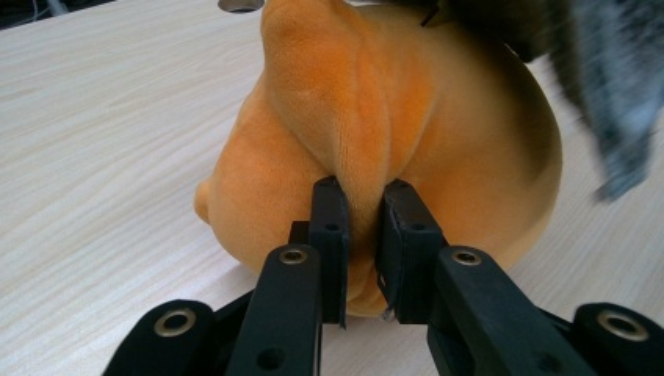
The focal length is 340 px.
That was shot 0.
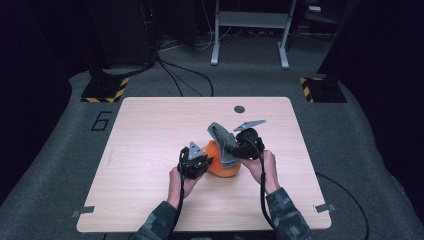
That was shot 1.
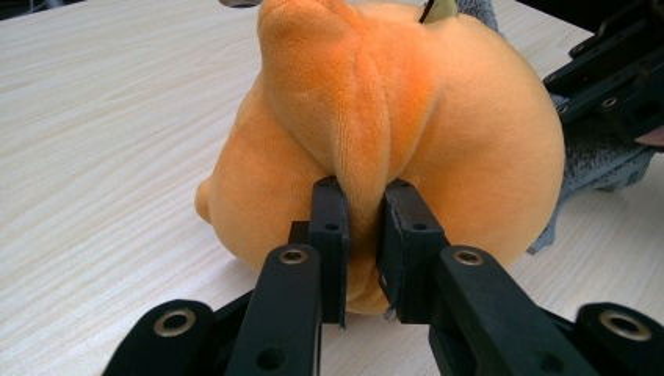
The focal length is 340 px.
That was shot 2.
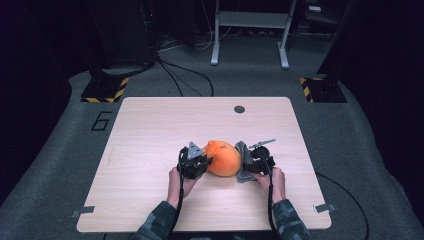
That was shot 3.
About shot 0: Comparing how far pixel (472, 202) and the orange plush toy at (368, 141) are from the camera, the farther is pixel (472, 202).
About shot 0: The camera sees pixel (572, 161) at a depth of 0.24 metres.
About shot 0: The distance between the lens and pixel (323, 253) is 0.08 metres.
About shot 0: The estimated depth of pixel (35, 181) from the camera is 0.21 metres.
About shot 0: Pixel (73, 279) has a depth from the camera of 0.17 metres.
